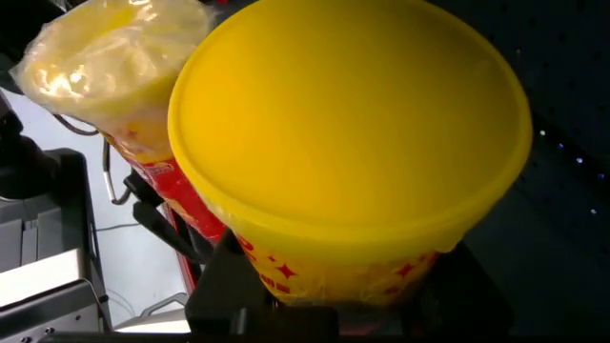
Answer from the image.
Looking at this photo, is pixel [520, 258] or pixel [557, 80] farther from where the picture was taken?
Pixel [520, 258]
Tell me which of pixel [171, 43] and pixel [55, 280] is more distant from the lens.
Pixel [55, 280]
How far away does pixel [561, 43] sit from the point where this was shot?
0.223 meters
